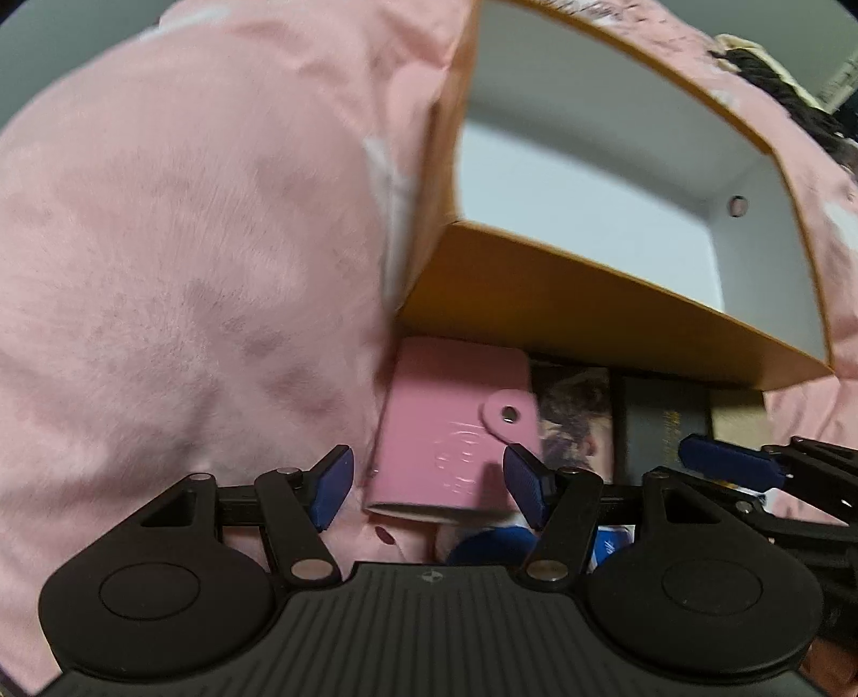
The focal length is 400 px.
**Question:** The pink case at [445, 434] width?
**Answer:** About 7.8 centimeters.

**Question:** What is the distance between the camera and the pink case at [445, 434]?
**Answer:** About 19.0 centimeters.

